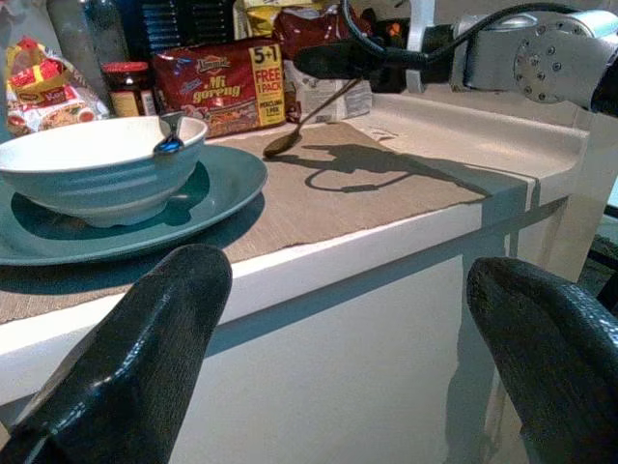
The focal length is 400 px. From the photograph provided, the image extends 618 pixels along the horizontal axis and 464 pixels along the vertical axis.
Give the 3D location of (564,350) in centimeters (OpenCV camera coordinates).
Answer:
(4.4, 2.1, 6.8)

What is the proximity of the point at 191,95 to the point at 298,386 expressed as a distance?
0.422m

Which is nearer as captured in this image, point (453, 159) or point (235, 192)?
point (235, 192)

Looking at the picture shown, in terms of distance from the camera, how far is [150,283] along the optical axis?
7.5 cm

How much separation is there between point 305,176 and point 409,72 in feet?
0.481

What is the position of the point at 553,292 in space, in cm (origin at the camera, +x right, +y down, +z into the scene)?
(4.6, 1.2, 7.4)

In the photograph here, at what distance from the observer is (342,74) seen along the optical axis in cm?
37.2

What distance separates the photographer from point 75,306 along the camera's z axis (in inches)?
9.71

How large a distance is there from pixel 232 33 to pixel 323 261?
2.038 feet

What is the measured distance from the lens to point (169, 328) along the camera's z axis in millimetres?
70

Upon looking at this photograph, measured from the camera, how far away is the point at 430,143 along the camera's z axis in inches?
20.58

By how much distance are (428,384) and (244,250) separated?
35.2cm

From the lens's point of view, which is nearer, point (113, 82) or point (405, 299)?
point (405, 299)

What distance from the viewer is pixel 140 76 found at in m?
0.573

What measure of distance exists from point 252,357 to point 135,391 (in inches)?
11.39

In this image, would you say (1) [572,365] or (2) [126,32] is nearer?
(1) [572,365]

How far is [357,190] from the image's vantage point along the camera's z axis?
0.386 metres

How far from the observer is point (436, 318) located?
17.70 inches

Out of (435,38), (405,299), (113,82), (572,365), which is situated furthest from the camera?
(113,82)

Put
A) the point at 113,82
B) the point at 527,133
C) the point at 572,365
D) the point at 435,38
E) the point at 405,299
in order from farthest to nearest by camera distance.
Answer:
the point at 113,82 → the point at 527,133 → the point at 405,299 → the point at 435,38 → the point at 572,365

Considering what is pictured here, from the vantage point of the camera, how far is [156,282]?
75 mm

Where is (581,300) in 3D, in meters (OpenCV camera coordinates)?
(0.049, 0.013, 0.071)
